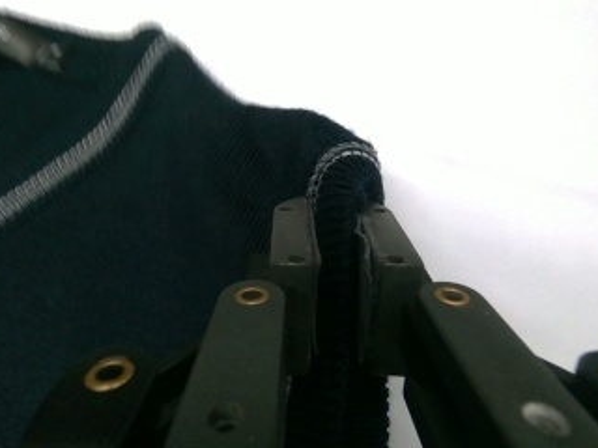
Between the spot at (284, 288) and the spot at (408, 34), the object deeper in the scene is the spot at (408, 34).
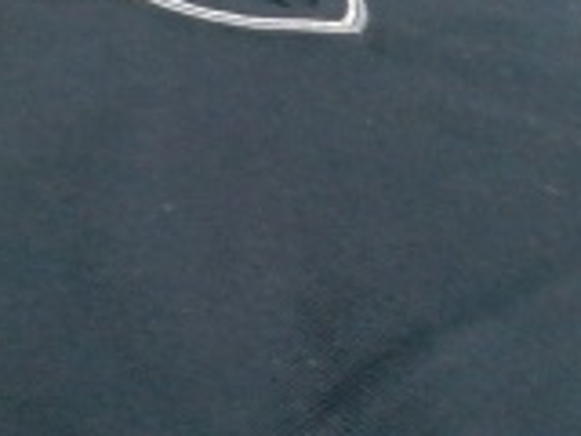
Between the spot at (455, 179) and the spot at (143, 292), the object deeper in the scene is the spot at (455, 179).
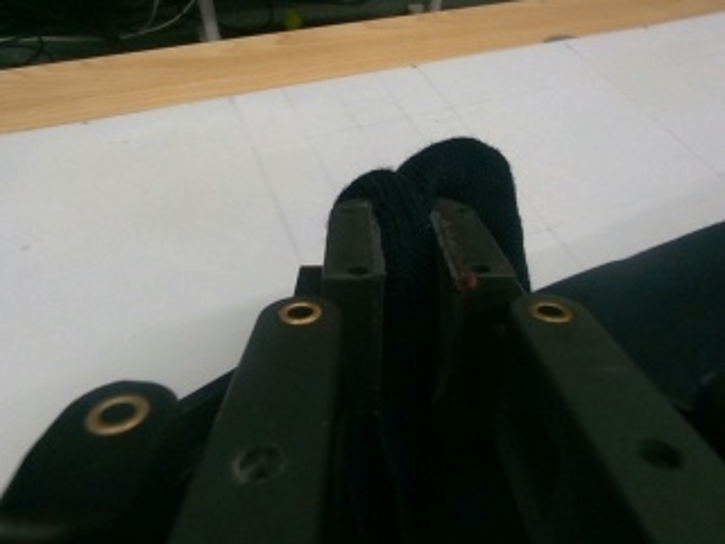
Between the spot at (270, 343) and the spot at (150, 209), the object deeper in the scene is the spot at (150, 209).
